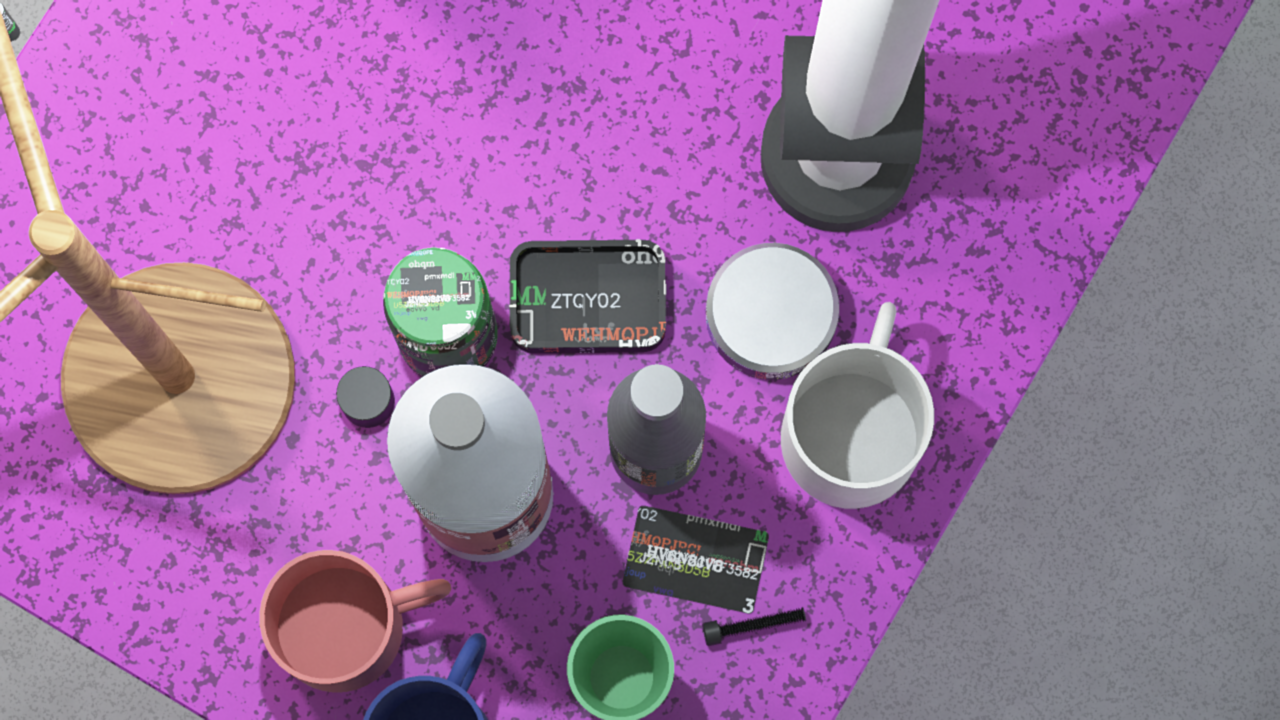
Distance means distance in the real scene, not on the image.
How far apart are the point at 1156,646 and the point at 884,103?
3.338 feet

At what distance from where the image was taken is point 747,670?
79.67 inches

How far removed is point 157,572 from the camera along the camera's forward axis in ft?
6.678

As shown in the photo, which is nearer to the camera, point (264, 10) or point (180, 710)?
point (264, 10)

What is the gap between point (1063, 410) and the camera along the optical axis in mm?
2743

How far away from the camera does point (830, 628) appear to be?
2.028 meters

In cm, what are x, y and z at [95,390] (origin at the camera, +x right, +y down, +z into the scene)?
(-35.0, 2.0, 204.2)

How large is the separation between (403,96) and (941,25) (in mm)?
358

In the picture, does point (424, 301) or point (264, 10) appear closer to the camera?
point (424, 301)

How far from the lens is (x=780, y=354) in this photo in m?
2.023

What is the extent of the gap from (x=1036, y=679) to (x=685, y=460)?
85.9 centimetres

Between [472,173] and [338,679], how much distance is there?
354 mm

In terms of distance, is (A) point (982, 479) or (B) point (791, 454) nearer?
(B) point (791, 454)

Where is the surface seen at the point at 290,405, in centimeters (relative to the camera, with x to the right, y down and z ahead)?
(-22.5, 2.9, 204.5)

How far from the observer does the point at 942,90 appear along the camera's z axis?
2089mm

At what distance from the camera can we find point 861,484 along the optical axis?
1.944 m

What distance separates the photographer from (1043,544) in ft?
8.932
